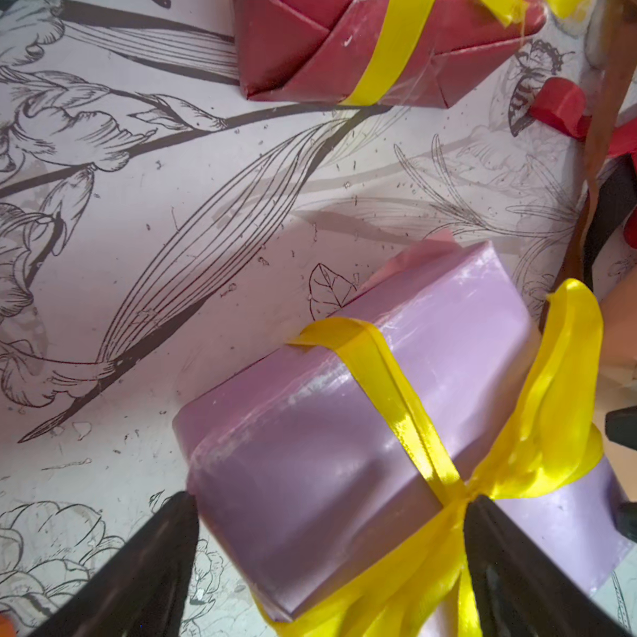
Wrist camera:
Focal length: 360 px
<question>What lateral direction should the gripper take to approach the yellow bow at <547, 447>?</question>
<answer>Right</answer>
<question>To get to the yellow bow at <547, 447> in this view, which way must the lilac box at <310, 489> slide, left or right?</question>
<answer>Right</answer>
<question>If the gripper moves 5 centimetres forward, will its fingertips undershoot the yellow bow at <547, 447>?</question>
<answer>No</answer>
